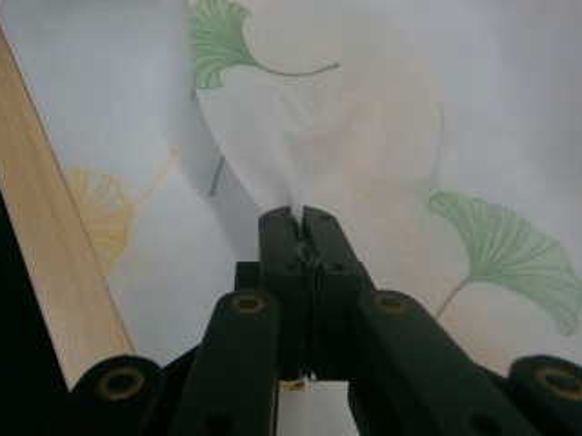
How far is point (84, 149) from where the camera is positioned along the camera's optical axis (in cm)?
15.2

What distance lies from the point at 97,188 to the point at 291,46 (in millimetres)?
100

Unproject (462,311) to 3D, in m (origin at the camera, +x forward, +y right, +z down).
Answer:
(0.134, 0.056, 0.031)

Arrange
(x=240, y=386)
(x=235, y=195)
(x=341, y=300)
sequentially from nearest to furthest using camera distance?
(x=240, y=386)
(x=341, y=300)
(x=235, y=195)

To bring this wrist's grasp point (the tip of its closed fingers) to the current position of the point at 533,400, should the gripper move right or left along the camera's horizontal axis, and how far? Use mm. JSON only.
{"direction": "right", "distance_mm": 33}

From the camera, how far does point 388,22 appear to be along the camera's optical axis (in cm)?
17.8

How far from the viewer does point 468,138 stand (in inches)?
6.20

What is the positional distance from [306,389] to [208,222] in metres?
0.07

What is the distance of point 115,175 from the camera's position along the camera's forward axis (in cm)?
14.8

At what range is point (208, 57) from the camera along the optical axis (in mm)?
164

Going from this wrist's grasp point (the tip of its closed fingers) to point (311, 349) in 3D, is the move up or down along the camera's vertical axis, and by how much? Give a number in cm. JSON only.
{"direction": "down", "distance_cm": 2.1}

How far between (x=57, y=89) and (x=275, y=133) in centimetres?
9.9

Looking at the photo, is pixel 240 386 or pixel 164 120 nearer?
pixel 240 386

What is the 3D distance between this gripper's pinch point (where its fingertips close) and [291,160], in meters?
0.04

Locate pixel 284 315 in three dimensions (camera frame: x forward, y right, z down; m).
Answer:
(0.082, -0.001, 0.020)

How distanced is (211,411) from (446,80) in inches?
6.33

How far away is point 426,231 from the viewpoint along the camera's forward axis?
0.470ft

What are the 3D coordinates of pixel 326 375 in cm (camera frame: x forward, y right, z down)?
(8.3, 0.7, 3.3)

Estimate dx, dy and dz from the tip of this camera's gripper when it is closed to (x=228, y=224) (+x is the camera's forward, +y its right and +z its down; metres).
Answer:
(0.029, -0.023, -0.004)

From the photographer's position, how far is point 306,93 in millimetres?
161

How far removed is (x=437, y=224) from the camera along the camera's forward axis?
144 mm

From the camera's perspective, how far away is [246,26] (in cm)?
17.2

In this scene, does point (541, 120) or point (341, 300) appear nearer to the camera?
point (341, 300)

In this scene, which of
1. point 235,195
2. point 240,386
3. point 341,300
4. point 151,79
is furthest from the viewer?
point 151,79

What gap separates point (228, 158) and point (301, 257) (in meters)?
0.06

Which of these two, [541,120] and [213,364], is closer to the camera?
[213,364]

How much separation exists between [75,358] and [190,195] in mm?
71
